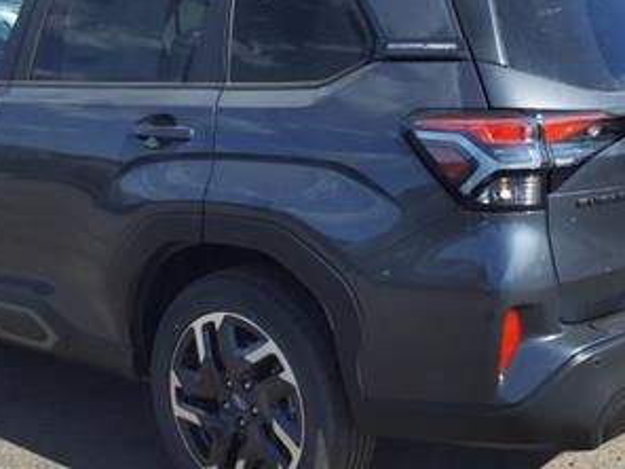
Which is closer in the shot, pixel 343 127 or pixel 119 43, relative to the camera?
pixel 343 127

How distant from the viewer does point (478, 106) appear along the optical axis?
2.57 metres

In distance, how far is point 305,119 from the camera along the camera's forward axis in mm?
2814

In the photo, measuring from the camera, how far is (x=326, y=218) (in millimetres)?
2739

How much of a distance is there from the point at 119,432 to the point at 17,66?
53.3 inches

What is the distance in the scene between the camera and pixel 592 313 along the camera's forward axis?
2708mm

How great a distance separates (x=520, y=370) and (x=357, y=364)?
1.40 ft

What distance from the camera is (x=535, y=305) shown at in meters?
2.59

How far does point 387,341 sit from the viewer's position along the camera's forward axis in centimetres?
272

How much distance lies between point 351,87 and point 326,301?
57cm

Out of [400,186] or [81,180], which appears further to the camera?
[81,180]

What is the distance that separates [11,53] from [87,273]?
0.89m

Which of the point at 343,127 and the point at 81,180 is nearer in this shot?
the point at 343,127

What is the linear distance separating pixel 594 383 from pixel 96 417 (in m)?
2.05

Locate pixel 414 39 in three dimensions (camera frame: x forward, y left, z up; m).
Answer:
(2.69, -0.27, 0.51)

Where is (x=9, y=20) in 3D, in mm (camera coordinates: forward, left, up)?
(3756, 1095, 774)

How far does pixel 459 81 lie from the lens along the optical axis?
2.61 metres

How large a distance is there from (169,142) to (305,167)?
52cm

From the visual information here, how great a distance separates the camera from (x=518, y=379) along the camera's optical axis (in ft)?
8.59

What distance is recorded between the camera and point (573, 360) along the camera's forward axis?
2.62 metres

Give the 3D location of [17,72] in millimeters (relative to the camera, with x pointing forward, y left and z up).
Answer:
(3658, 1031, 566)
